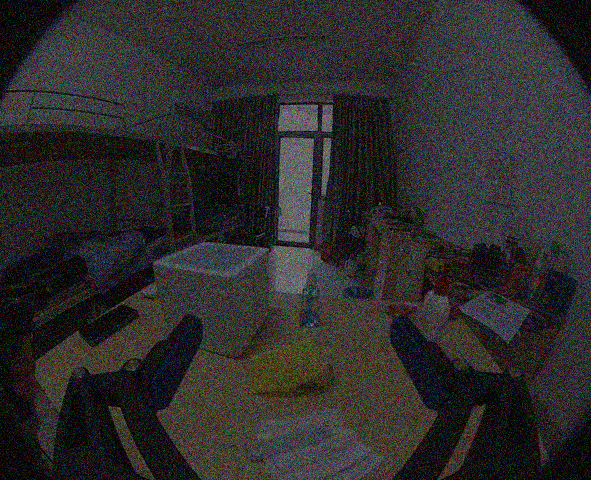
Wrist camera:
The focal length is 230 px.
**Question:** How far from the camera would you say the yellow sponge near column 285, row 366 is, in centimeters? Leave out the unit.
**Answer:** 30.6

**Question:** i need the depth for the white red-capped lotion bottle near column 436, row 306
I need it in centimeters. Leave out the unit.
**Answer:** 30.5

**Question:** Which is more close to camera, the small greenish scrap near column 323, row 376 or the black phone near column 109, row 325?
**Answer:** small greenish scrap

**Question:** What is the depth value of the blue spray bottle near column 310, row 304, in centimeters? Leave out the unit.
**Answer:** 46.5

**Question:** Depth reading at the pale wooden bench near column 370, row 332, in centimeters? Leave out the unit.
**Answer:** 45.9

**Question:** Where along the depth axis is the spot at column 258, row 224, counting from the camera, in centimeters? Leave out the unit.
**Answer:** 328.5

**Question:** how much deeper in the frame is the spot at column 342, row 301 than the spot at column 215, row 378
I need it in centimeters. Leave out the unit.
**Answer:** 29.5

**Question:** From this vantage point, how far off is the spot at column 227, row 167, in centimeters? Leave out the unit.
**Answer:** 280.8

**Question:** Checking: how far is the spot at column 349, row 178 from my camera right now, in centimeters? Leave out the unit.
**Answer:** 345.1

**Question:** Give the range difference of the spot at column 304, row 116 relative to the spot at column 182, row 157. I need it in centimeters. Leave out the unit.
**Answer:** 164.7

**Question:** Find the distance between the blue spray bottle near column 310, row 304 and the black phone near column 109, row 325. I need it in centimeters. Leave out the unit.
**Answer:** 46.7

